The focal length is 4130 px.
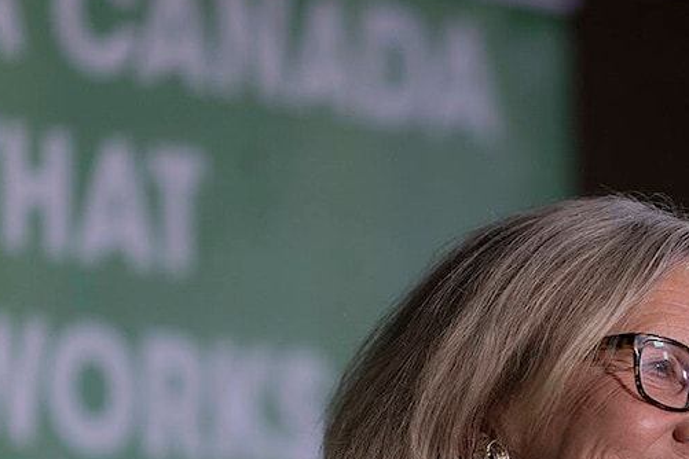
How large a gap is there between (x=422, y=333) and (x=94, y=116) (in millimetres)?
2261

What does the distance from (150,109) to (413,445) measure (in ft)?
8.12

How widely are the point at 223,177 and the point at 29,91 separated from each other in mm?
481

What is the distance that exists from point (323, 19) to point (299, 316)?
579mm

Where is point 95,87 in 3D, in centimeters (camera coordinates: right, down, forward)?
(-40, -23, 664)

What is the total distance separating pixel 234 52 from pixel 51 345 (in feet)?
2.65

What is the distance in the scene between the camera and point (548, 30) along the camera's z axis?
302 inches

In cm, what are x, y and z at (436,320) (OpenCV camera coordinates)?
(10, 10, 442)

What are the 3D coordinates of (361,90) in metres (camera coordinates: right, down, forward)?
(0.03, -0.24, 7.19)

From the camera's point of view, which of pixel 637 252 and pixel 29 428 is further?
pixel 29 428

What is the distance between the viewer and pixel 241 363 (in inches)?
266

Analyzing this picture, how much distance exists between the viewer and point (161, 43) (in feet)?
22.3

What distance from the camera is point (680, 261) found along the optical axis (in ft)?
14.5

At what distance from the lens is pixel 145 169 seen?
6.68 m

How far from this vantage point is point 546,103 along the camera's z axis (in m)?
7.60

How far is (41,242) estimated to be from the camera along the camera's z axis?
6.43m

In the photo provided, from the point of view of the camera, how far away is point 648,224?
4471 millimetres

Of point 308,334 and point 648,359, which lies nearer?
point 648,359

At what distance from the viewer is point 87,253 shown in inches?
257

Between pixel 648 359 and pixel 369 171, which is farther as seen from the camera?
pixel 369 171

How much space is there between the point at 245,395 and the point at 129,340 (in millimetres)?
299
